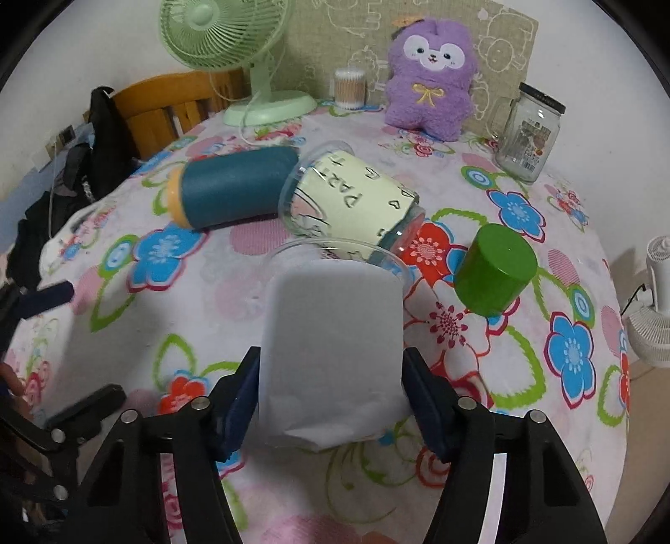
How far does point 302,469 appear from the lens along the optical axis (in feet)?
0.363

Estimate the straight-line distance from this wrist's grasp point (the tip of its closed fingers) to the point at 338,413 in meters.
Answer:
0.046

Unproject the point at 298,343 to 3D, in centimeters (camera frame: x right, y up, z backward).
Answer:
(-1.2, -2.0, -9.0)

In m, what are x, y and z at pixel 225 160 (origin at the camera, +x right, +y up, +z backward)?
(-0.084, 0.099, -0.173)

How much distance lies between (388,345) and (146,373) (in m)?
0.158

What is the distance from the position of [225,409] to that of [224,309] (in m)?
0.103

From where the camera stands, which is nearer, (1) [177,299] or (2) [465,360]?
(2) [465,360]

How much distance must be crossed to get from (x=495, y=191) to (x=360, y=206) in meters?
0.226

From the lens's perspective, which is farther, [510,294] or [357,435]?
[510,294]

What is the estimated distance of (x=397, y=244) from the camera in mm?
146

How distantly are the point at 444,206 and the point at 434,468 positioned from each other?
218mm

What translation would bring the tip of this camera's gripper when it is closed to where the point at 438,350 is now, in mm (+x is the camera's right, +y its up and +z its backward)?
(65, -3, -19)

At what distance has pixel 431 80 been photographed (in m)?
0.252

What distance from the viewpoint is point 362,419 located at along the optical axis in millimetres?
84

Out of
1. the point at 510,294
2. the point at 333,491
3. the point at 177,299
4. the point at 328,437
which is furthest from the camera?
the point at 177,299

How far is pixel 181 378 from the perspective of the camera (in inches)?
5.33

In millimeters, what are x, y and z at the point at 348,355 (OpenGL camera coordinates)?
(5, -24, -90)

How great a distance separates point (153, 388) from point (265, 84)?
464 mm

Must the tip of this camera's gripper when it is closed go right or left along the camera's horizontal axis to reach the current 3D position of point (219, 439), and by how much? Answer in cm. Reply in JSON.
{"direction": "left", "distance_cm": 3.5}

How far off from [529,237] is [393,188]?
0.188 meters

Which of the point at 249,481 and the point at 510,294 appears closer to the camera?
the point at 249,481

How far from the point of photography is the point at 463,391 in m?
0.132

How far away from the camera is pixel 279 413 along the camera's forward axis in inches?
3.30

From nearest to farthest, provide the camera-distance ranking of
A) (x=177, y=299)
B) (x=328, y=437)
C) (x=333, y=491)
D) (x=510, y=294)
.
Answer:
(x=328, y=437)
(x=333, y=491)
(x=510, y=294)
(x=177, y=299)

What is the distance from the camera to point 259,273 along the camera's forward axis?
180 millimetres

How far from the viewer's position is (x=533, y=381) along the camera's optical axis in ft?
0.429

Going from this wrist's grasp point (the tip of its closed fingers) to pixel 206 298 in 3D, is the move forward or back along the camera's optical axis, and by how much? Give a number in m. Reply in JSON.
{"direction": "forward", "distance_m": 0.038}
